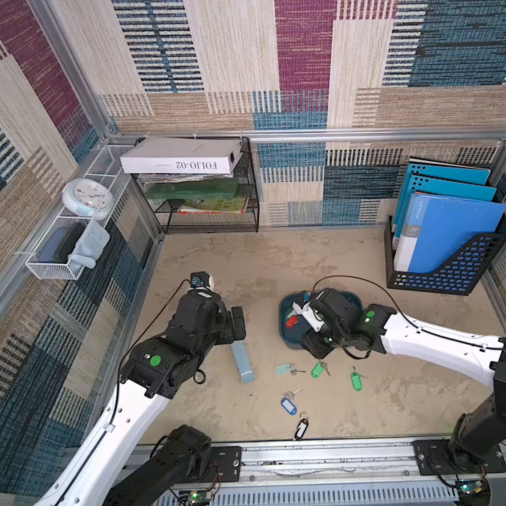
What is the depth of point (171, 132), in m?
0.944
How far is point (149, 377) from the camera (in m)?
0.454
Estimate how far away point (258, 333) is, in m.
0.962
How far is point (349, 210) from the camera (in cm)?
121.7
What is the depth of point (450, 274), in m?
0.975
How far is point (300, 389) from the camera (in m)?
0.863
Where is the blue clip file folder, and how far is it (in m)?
(437, 227), 0.891 m
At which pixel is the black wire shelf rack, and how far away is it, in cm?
(181, 203), 104.3 cm
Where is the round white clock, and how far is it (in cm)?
(87, 197), 76.3 cm
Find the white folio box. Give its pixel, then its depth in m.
(193, 154), 0.832 m
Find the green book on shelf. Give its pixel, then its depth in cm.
(219, 187), 102.6 cm
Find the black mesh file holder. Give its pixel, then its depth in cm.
(458, 275), 97.4 cm
